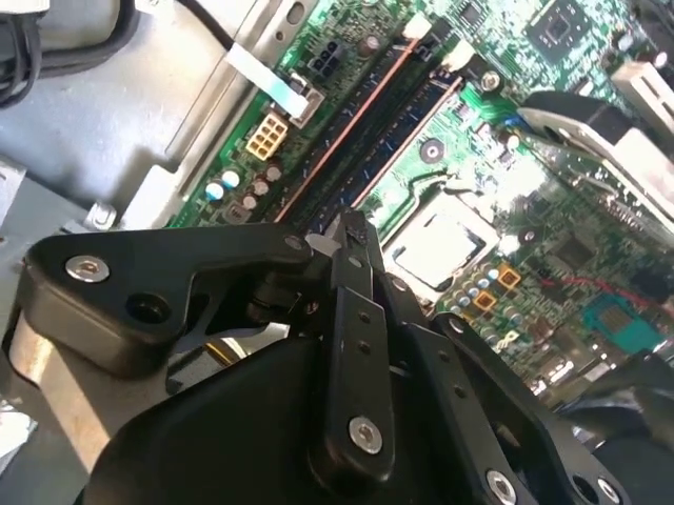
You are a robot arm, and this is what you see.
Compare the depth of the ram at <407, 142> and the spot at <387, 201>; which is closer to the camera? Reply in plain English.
That would be the ram at <407, 142>.

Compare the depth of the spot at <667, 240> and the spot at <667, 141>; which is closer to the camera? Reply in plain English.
That would be the spot at <667, 240>.

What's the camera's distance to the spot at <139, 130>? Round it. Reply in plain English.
Depth: 20 centimeters.

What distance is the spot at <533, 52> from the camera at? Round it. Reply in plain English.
Around 18 centimeters.

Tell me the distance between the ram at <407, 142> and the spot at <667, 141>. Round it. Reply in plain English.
It's about 13 centimeters.

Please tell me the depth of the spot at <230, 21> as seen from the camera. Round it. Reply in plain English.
I'd say 18 centimeters.

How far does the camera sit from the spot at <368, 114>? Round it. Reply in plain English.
Depth: 18 centimeters.

